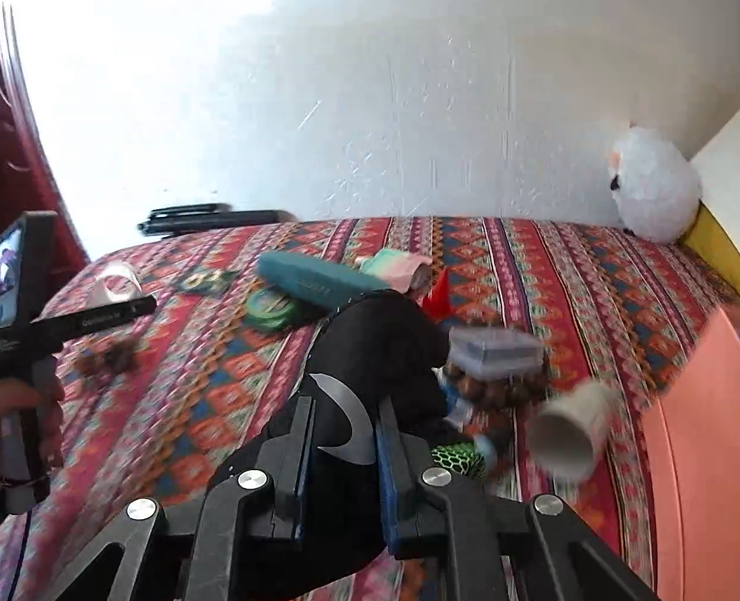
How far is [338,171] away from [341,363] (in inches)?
20.57

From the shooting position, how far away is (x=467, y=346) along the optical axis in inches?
10.86

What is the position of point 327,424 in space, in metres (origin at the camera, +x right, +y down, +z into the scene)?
(-0.013, 0.038, 0.109)

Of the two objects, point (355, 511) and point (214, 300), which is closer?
point (355, 511)

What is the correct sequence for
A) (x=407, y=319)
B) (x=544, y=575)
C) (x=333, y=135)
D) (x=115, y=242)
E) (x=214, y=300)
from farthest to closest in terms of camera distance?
(x=115, y=242)
(x=333, y=135)
(x=214, y=300)
(x=407, y=319)
(x=544, y=575)

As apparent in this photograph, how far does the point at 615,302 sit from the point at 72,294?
32.77 inches

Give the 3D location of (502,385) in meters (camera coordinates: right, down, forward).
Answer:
(0.105, 0.065, 0.271)

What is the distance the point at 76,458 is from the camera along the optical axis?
248mm

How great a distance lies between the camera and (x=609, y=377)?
0.28 meters

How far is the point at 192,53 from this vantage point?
1.571 ft

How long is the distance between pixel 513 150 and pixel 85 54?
2.858ft

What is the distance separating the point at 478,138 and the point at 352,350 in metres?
0.51

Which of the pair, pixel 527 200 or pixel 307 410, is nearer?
pixel 307 410

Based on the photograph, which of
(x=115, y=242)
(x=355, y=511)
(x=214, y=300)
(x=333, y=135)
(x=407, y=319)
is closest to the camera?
(x=355, y=511)

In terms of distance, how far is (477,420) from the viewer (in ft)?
0.86

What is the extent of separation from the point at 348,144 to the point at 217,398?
0.44 m

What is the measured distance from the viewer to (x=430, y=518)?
0.213 feet

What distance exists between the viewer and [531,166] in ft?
1.71

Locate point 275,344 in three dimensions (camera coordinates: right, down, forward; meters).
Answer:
(-0.094, 0.044, 0.357)

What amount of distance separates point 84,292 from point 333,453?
635 millimetres

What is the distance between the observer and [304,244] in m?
0.51

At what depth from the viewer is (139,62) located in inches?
19.08
